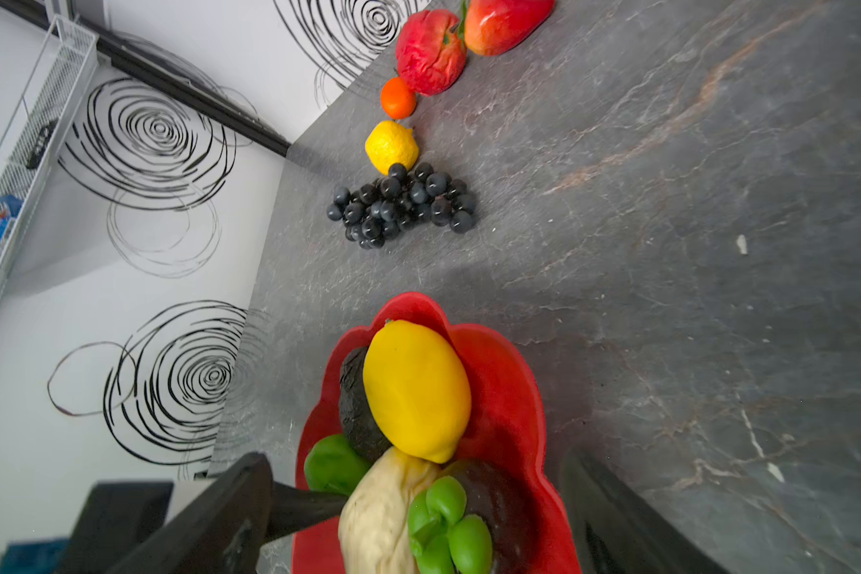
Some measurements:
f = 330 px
How far should the fingers shift up or down, in the wrist frame, to be in line with the red apple at (504, 12)? Tell me briefly.
Go 0.153 m up.

Ignoring left-right and up-down, how far ahead of the fingers along the approach axis is the lemon at (391, 144)? Tell me briefly.
0.302 m or so.

How far forward, along the gripper's axis, is the red apple at (504, 12) from the tips of the jaws? Tell me briefly.
It's 0.274 m.

left/right distance from the fingertips to the red apple at (504, 12)
Tell me briefly.
Roughly 0.072 m right for the red apple at (504, 12).

The lemon at (391, 144) sideways from the fingers: how far? Tell me briefly.
0.029 m left, roughly.

Should the arm shift up or down, in the image from its camera, to be aimed at the lemon at (391, 144)? Answer in a sentence.
It has to go up to point at the lemon at (391, 144).

